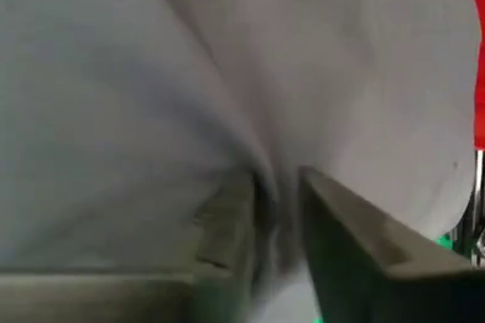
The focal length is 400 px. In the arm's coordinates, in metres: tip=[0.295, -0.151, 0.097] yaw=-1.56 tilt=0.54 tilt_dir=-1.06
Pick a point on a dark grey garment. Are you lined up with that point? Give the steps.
Dark grey garment: at (264, 168)
Where the gripper would land: (270, 195)
Gap right in the picture ≈ -0.004 m
Gap up in the picture ≈ 0.008 m
Picture right, in the arm's axes = (cos(yaw), sin(yaw)) = (cos(-1.56), sin(-1.56)) = (0.011, -1.000)
Picture up, in the arm's axes = (-sin(yaw), cos(yaw)) = (1.000, 0.011)
Move = gap right × picture right + gap up × picture up = -0.004 × (0.011, -1.000) + 0.008 × (1.000, 0.011) = (0.008, 0.004) m
Goal = tip + move = (0.295, -0.151) + (0.008, 0.004) = (0.303, -0.147) m
Length of the move = √(0.008² + 0.004²) = 0.009 m
Lined up (within 0.02 m)? 0.009 < 0.02, so yes
